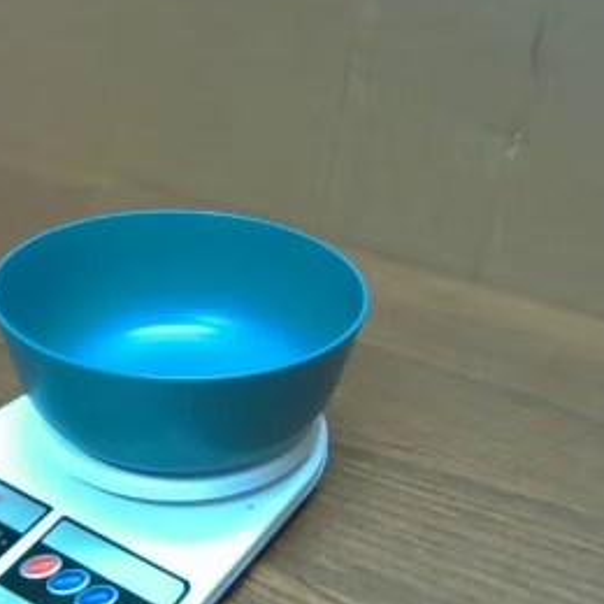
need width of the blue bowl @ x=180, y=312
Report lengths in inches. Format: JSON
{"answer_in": 5.3}
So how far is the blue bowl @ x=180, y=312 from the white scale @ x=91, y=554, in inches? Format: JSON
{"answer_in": 6.1}
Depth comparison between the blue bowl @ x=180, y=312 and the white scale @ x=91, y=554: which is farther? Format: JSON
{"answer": "blue bowl"}
